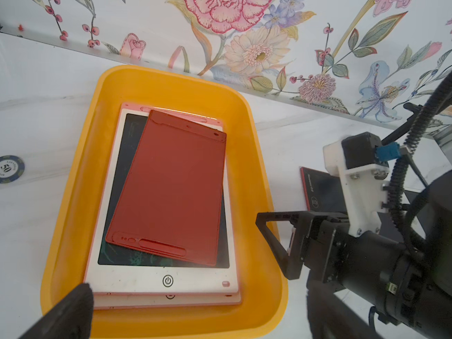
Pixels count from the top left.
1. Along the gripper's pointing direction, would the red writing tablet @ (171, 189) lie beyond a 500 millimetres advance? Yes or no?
no
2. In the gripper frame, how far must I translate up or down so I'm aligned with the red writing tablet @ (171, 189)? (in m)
It's 0.093 metres down.
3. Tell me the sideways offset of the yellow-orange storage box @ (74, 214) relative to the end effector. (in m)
Roughly 0.133 metres to the left.
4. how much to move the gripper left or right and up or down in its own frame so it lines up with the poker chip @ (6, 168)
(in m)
It's 0.259 metres to the left and 0.056 metres down.
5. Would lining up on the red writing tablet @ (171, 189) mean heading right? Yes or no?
no
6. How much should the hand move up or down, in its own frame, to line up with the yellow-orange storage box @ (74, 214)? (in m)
Shift 0.065 metres down.
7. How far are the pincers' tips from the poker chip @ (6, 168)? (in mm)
339 millimetres in a straight line.
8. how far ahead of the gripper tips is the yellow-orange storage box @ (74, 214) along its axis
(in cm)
About 13.3 centimetres, forward only.
